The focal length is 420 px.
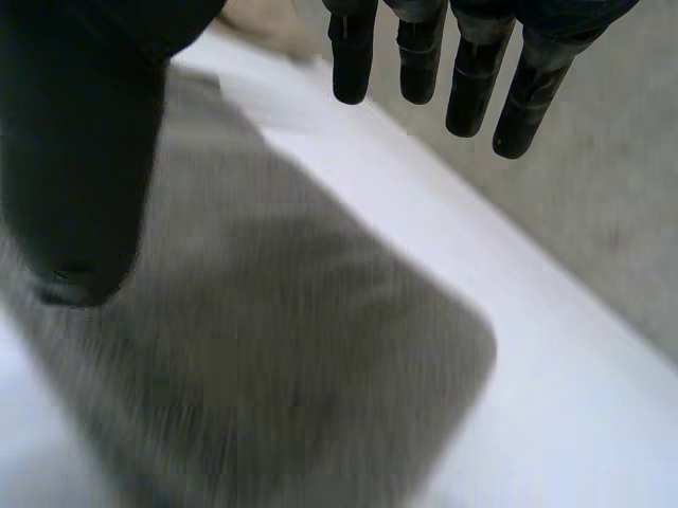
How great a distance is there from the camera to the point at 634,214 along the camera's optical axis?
53.8 cm

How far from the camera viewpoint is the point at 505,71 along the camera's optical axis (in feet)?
1.994

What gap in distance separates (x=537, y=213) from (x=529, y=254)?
3.93 inches

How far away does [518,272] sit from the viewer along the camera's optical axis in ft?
1.522

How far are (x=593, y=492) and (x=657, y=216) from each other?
16.67 inches

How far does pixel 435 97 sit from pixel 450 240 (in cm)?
35.5

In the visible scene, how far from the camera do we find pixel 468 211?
21.48 inches

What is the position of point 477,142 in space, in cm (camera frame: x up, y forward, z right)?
(16.9, 65.0, 22.1)

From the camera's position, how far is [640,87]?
51.7 centimetres

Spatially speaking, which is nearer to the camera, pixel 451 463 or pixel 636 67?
pixel 451 463

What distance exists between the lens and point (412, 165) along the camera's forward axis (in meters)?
0.559

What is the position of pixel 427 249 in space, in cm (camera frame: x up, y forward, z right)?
(0.1, 37.7, 8.3)

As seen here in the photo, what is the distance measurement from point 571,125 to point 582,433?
0.441 m

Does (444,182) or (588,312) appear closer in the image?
(588,312)

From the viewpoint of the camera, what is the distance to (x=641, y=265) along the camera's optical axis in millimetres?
540

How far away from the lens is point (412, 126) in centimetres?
71.1

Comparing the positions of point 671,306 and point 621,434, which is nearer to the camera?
point 621,434

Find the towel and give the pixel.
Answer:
[297, 359]
